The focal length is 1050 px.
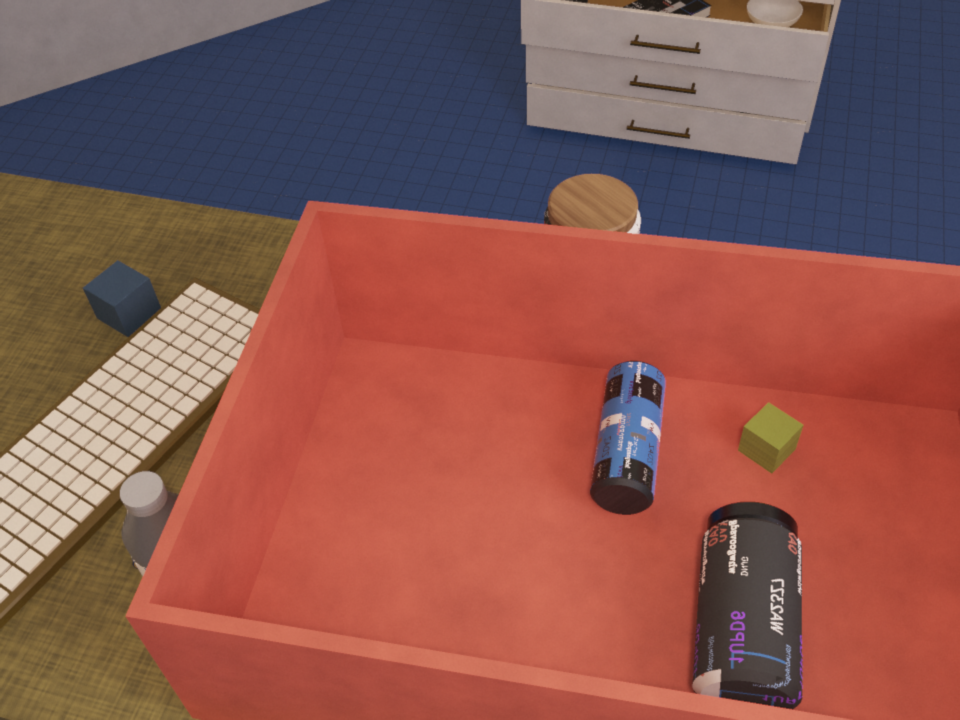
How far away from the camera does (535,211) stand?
2551 mm

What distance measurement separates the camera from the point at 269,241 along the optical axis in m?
1.137

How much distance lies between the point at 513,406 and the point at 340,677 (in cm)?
35.8

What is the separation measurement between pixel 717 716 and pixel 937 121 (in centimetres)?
247.9

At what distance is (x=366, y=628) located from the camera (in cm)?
83.8

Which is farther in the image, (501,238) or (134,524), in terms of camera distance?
(501,238)

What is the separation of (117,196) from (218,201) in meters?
1.463

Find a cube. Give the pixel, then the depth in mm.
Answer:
[122, 298], 1025 mm

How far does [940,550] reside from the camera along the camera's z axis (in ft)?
2.826

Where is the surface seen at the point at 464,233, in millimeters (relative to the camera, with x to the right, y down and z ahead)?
(-13, -108, 898)

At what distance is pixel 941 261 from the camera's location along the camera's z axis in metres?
2.386

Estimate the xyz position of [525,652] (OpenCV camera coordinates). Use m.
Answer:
(0.035, 0.228, 0.820)

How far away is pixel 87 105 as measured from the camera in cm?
290.4

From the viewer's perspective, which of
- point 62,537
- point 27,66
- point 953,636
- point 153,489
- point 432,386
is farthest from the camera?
point 27,66

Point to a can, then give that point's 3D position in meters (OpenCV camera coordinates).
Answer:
(628, 438), at (0.125, 0.066, 0.881)

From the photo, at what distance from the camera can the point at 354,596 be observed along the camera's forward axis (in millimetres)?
857

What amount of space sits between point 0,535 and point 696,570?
0.585 m

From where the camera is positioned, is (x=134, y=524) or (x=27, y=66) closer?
(x=134, y=524)

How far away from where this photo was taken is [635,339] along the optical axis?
3.147 feet
